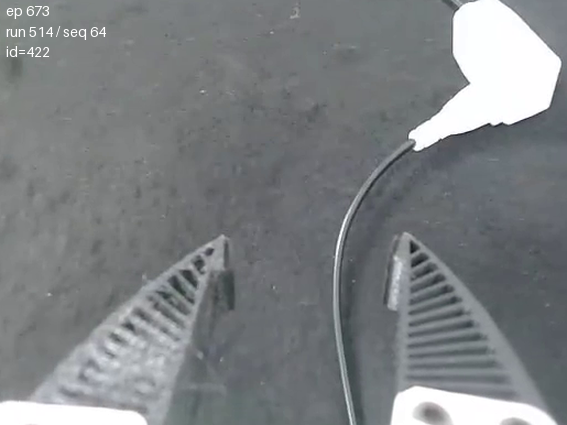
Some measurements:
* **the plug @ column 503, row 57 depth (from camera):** 19.3 centimeters
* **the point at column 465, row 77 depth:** 21.7 centimeters
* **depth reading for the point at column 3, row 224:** 23.4 centimeters
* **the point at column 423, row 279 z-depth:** 11.3 centimeters
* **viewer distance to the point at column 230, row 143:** 22.7 centimeters
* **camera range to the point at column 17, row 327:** 21.1 centimeters
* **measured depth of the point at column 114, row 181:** 23.1 centimeters
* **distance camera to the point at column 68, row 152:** 24.4 centimeters
